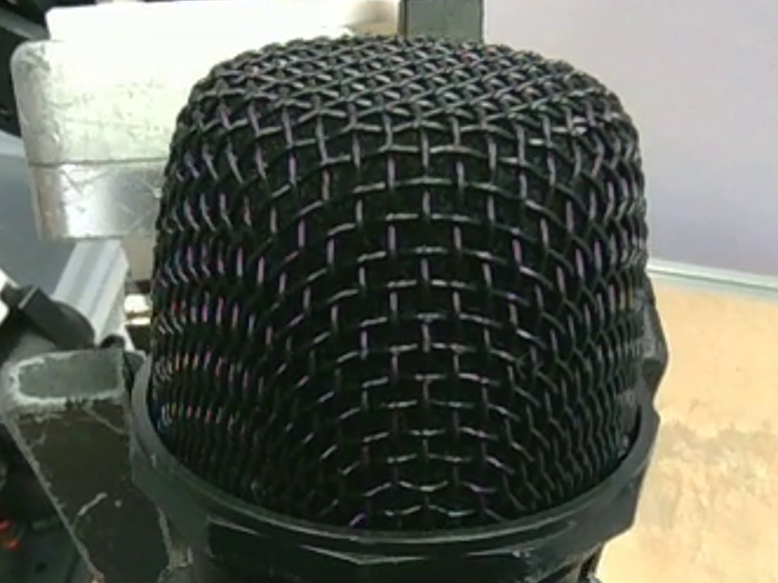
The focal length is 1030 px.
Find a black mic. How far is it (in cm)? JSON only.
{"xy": [393, 389], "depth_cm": 7.7}
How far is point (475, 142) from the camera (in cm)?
7.3
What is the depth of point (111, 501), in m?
0.18
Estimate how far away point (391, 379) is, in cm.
7.7
